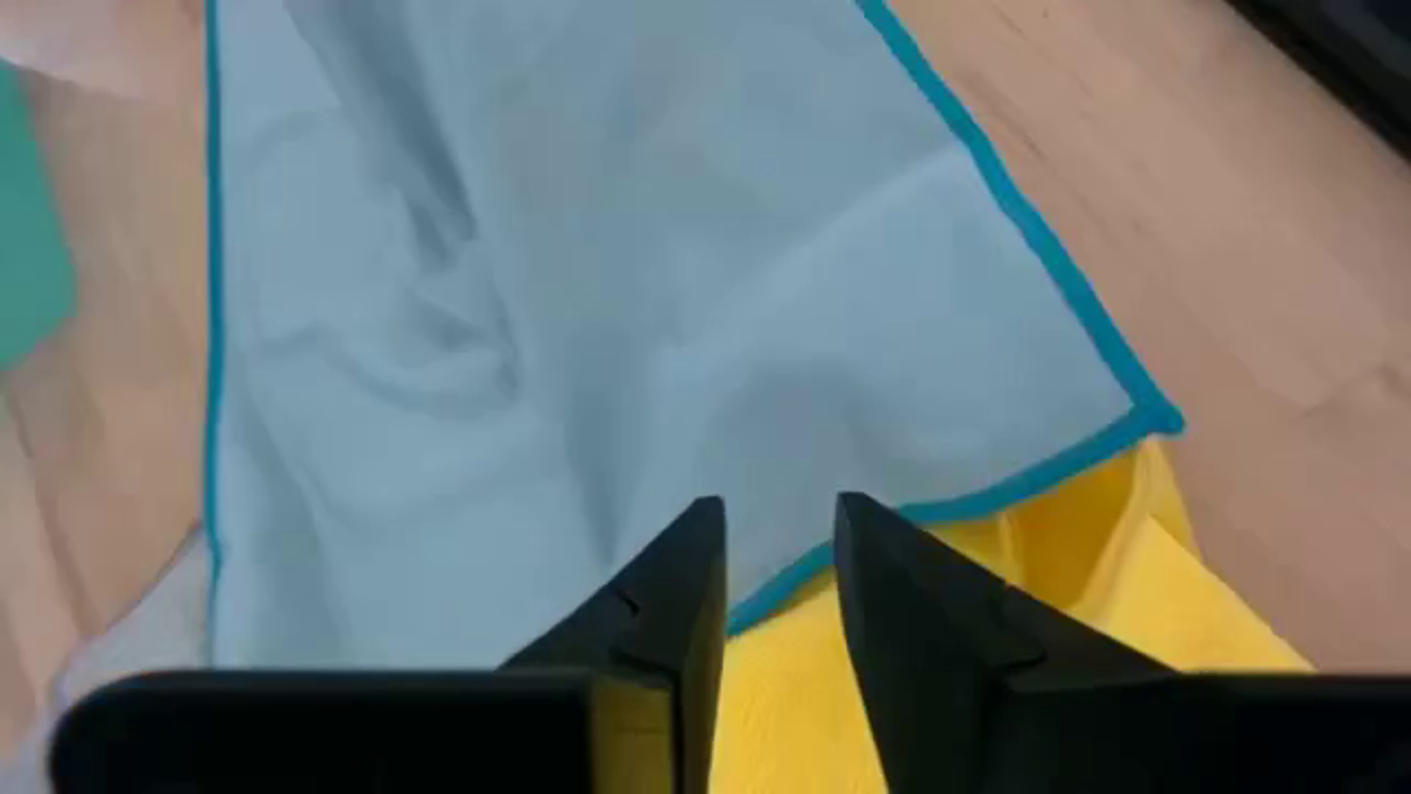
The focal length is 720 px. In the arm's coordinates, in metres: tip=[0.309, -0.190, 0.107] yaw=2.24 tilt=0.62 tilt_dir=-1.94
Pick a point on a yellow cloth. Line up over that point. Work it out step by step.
Yellow cloth: pixel (1090, 543)
Going straight down, the gripper lands at: (873, 519)
Offset right in the picture ≈ 0.056 m
Offset up in the picture ≈ -0.006 m
Picture right, in the arm's axes = (cos(yaw), sin(yaw)) = (cos(2.24), sin(2.24)) = (-0.620, 0.784)
Picture up, in the arm's axes = (-sin(yaw), cos(yaw)) = (-0.784, -0.620)
Move = offset right × picture right + offset up × picture up = 0.056 × (-0.620, 0.784) + (-0.006) × (-0.784, -0.620) = (-0.030, 0.048) m
New position = tip + move = (0.309, -0.190) + (-0.030, 0.048) = (0.279, -0.142) m
Length of the move = √((-0.030)² + 0.048²) = 0.057 m
Lined up already (within 0.02 m)? 0.057 ≥ 0.02, so no
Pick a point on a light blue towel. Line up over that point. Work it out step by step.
Light blue towel: pixel (640, 263)
Going straight down, the gripper lands at: (873, 519)
Offset right in the picture ≈ -0.070 m
Offset up in the picture ≈ 0.084 m
Picture right, in the arm's axes = (cos(yaw), sin(yaw)) = (cos(2.24), sin(2.24)) = (-0.620, 0.784)
Picture up, in the arm's axes = (-sin(yaw), cos(yaw)) = (-0.784, -0.620)
Move = offset right × picture right + offset up × picture up = -0.070 × (-0.620, 0.784) + 0.084 × (-0.784, -0.620) = (-0.022, -0.107) m
New position = tip + move = (0.309, -0.190) + (-0.022, -0.107) = (0.287, -0.297) m
Length of the move = √((-0.022)² + (-0.107)²) = 0.109 m
Lined up already (within 0.02 m)? 0.109 ≥ 0.02, so no
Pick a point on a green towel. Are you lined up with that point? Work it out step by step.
Green towel: pixel (36, 274)
Going straight down, the gripper lands at: (873, 519)
Offset right in the picture ≈ -0.408 m
Offset up in the picture ≈ 0.120 m
Picture right, in the arm's axes = (cos(yaw), sin(yaw)) = (cos(2.24), sin(2.24)) = (-0.620, 0.784)
Picture up, in the arm's axes = (-sin(yaw), cos(yaw)) = (-0.784, -0.620)
Move = offset right × picture right + offset up × picture up = -0.408 × (-0.620, 0.784) + 0.120 × (-0.784, -0.620) = (0.159, -0.394) m
New position = tip + move = (0.309, -0.190) + (0.159, -0.394) = (0.468, -0.584) m
Length of the move = √(0.159² + (-0.394)²) = 0.425 m
Lined up (within 0.02 m)? 0.425 ≥ 0.02, so no
